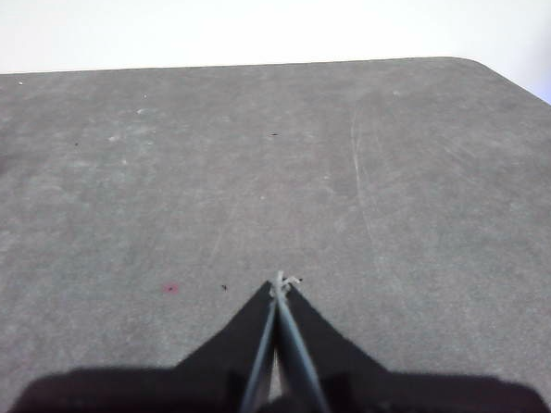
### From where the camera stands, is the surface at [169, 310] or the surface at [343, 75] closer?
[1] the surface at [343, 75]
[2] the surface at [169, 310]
2

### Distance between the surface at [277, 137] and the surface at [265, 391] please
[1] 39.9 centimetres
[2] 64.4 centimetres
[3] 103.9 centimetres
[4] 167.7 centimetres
1

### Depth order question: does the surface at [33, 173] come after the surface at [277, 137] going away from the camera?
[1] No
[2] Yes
1

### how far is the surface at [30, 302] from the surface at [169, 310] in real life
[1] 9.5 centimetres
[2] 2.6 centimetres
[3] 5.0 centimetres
1

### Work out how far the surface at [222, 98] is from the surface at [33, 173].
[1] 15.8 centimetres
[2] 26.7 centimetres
2

